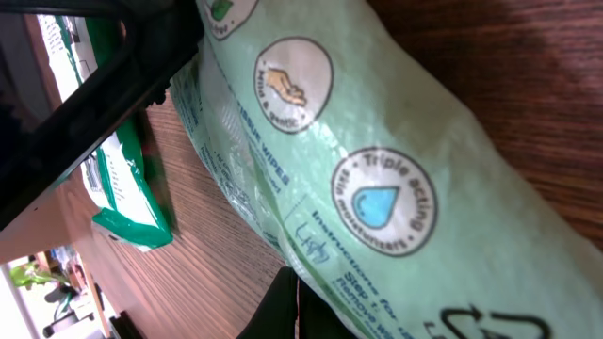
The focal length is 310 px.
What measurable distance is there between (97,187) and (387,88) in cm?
25.1

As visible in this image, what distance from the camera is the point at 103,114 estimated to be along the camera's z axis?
2.63 inches

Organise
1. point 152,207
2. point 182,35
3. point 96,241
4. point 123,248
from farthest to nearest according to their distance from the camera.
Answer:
point 96,241 → point 123,248 → point 152,207 → point 182,35

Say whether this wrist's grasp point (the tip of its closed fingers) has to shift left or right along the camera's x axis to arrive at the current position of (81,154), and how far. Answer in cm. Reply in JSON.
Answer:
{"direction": "left", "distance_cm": 4.9}

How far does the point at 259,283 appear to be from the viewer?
0.423 feet

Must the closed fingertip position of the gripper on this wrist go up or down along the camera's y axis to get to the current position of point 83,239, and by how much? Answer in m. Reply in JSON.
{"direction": "down", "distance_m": 0.088}

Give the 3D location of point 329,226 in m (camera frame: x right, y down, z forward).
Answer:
(0.006, 0.012, 0.062)

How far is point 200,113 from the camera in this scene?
3.46 inches

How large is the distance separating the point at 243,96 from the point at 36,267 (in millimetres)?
2429

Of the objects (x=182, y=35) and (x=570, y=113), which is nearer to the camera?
(x=570, y=113)

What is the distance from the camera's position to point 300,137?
6.0 centimetres

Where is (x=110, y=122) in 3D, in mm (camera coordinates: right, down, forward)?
(-42, -10, 68)

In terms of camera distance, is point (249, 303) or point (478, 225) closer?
point (478, 225)

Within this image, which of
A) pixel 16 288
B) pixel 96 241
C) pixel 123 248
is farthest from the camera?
pixel 16 288

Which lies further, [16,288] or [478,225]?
[16,288]

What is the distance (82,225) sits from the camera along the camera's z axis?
1.586ft

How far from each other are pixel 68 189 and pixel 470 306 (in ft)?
1.936

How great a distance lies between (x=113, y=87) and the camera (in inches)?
2.60

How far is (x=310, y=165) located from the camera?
6.1 cm

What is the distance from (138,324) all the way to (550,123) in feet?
1.437

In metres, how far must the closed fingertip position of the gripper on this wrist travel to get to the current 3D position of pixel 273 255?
0.022

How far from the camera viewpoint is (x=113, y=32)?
6.19 inches

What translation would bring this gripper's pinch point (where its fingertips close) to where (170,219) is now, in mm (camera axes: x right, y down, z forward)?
(-78, -4, 90)

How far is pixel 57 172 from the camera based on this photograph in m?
0.067

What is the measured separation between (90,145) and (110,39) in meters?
0.119

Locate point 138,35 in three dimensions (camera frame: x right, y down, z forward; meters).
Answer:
(-0.034, -0.028, 0.063)

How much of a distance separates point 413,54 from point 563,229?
4.0 centimetres
